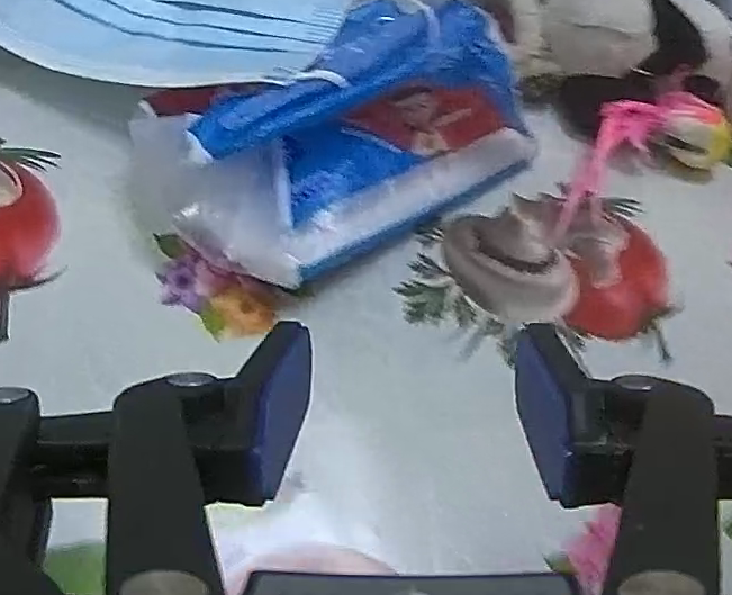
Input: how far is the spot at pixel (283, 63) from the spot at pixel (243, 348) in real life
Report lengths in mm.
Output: 102
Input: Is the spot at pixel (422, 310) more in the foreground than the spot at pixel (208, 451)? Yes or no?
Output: no
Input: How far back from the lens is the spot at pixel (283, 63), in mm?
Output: 294
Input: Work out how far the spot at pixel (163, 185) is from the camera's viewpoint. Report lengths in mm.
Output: 287
